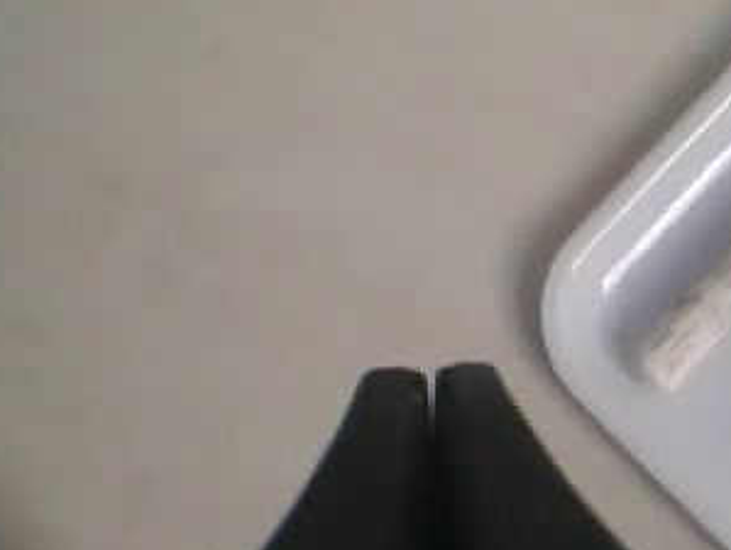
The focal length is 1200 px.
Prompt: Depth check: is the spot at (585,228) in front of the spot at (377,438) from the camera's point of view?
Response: No.

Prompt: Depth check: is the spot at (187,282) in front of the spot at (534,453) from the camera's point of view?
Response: No.

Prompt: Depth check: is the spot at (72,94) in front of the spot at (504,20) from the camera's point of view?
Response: No.

